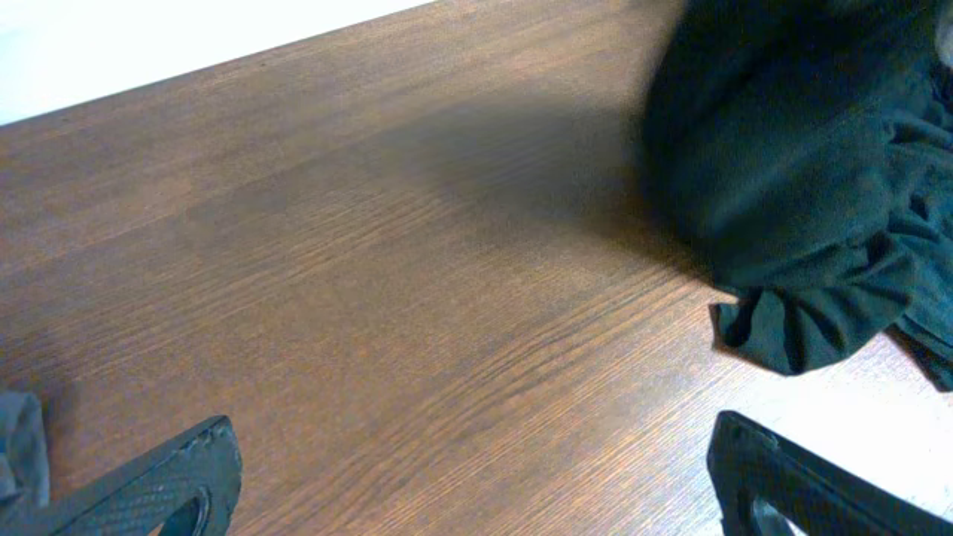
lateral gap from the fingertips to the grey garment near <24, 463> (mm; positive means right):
-267
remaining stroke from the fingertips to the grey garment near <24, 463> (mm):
132
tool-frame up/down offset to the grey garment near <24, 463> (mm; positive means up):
-156
